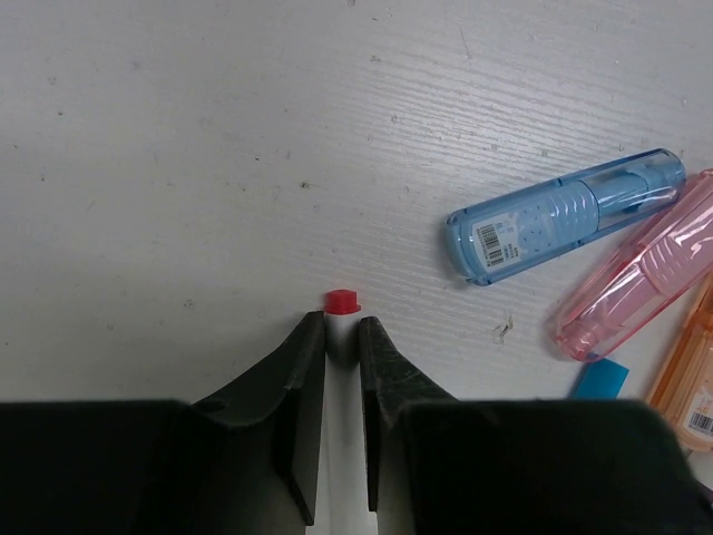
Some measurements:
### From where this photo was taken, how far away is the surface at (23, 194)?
14.1 cm

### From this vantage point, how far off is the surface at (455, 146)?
15.1 cm

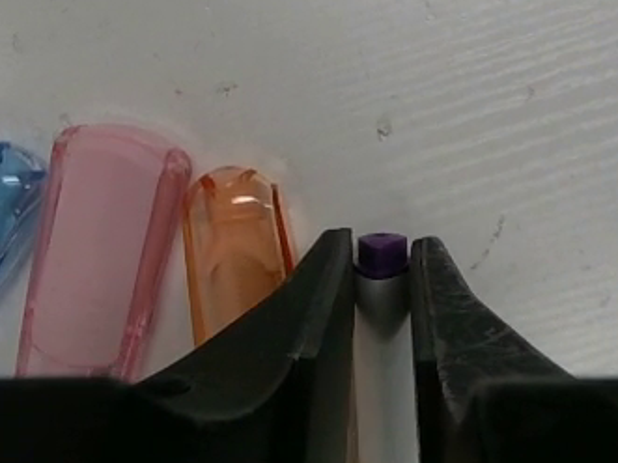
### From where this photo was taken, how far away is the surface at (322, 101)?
15.7 cm

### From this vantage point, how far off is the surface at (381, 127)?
15.7 cm

